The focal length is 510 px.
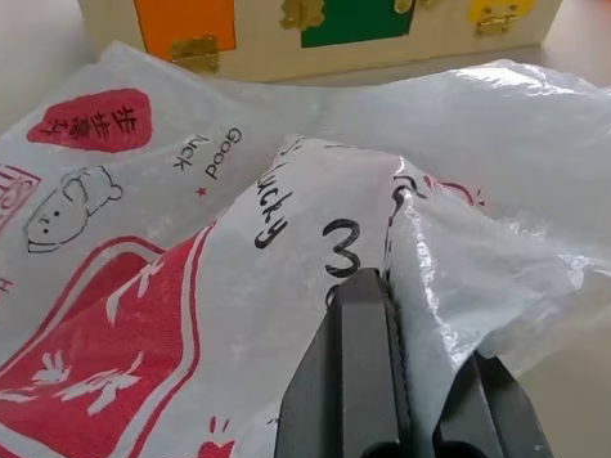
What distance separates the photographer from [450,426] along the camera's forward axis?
5.9 centimetres

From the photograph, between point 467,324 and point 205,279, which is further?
point 205,279

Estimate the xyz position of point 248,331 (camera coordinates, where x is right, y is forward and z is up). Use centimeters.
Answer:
(-1.4, 13.0, -2.6)

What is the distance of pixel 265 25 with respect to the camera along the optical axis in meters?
0.266

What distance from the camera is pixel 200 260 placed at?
14.6 cm

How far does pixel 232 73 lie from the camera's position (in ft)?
0.926

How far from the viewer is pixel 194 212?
7.63 inches

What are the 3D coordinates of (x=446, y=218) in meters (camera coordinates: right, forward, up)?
(0.025, 0.090, 0.002)

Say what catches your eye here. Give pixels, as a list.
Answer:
- plastic bag (543, 196)

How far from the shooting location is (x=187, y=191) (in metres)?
0.198

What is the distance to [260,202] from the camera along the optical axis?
13.9 centimetres

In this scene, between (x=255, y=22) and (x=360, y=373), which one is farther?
(x=255, y=22)

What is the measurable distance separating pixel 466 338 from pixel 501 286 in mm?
13

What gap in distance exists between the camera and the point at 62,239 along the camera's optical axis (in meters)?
0.190

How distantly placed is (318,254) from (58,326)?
0.098 m

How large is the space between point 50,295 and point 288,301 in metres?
0.095

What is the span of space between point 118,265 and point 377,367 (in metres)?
0.137

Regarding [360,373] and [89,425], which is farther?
[89,425]
